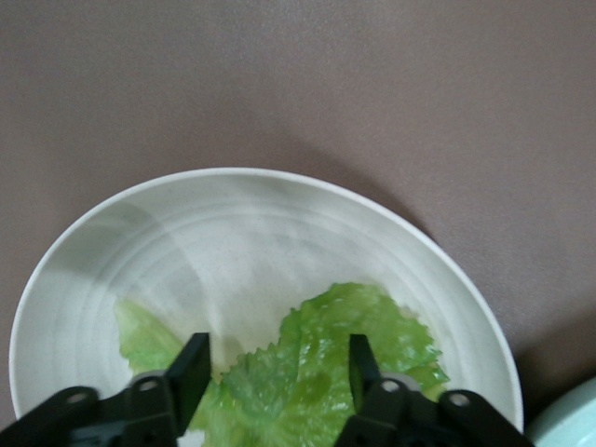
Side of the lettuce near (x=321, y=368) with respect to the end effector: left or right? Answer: Right
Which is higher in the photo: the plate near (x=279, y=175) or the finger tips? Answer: The plate near (x=279, y=175)
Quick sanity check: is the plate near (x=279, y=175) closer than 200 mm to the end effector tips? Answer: Yep
